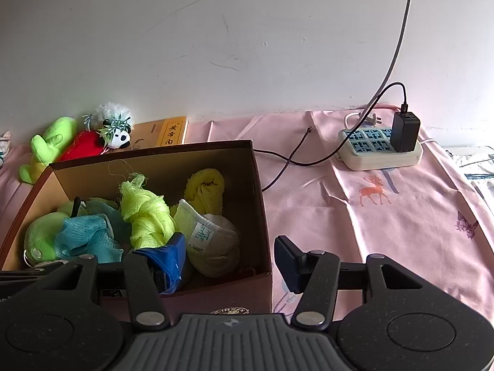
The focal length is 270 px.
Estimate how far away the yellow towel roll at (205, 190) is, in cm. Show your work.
Physical size ≈ 5.2 cm
Opposite edges: (185, 189), (223, 192)
Size in the image = √((223 - 185)² + (192 - 189)²) = 38 px
Depth = focal length · physical size / size in the image = 270 · 5.2 / 38 = 36.9 cm
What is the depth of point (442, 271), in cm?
27.3
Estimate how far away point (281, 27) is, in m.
0.50
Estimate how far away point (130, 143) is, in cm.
56.5
